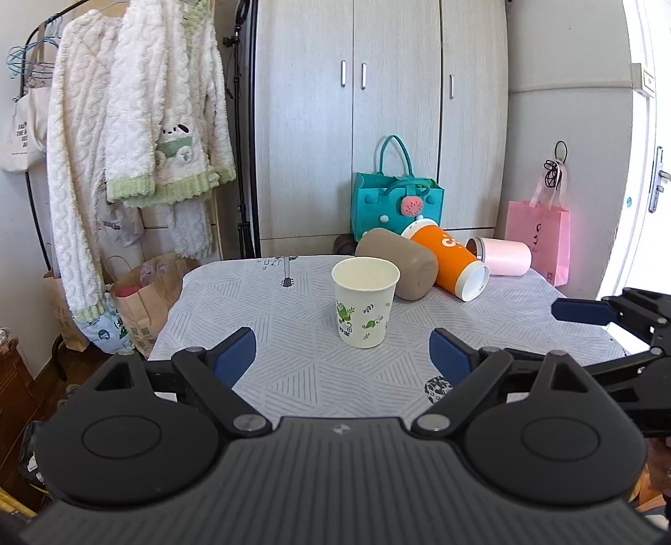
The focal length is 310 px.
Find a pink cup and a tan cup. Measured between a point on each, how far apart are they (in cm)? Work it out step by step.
Pink cup: at (506, 258), depth ~ 46.6 cm
Tan cup: at (415, 262), depth ~ 38.9 cm
Offset in the image plane ~ 18.0 cm
Depth offset = 46.6 - 38.9 = 7.7 cm
Total distance = sqrt(offset in the image plane**2 + depth offset**2) = sqrt(18.0**2 + 7.7**2) = 19.6 cm
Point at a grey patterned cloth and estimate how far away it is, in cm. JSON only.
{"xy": [304, 371], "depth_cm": 29.1}
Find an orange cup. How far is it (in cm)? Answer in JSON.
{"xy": [462, 273], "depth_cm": 39.7}
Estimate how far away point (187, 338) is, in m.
0.322
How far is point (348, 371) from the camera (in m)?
0.292
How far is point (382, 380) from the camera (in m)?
0.283
